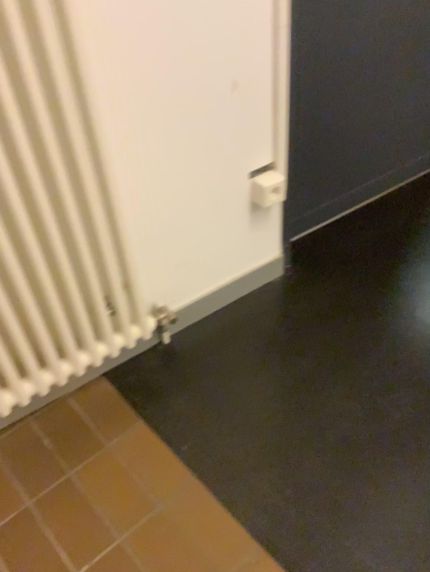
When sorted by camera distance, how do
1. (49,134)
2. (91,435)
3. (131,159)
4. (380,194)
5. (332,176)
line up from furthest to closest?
(380,194) → (332,176) → (91,435) → (131,159) → (49,134)

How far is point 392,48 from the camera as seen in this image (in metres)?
1.63

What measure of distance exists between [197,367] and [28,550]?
1.89 ft

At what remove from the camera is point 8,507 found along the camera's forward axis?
1199 millimetres

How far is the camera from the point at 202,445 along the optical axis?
50.1 inches

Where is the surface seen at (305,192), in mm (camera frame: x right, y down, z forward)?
(293, -306, 1748)

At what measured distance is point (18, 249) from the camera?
105 cm

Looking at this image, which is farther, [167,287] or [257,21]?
[167,287]

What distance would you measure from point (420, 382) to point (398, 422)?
139mm

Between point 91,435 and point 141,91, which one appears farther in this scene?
point 91,435

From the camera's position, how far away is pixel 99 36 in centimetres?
99

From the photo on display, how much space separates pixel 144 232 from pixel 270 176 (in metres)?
0.38

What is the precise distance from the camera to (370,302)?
62.2 inches

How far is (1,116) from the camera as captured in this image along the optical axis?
0.89 meters

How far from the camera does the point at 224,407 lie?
1.35m

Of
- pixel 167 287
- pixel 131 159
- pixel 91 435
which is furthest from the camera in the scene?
pixel 167 287

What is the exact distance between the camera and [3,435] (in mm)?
1338

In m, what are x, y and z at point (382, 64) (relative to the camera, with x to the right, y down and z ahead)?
(0.51, -0.68, 1.64)

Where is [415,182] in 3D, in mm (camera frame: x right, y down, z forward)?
(757, -394, 2031)

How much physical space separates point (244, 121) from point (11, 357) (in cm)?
77

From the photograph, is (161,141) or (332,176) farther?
(332,176)

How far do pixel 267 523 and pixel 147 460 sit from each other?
31 cm

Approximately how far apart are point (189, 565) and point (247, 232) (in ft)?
2.79
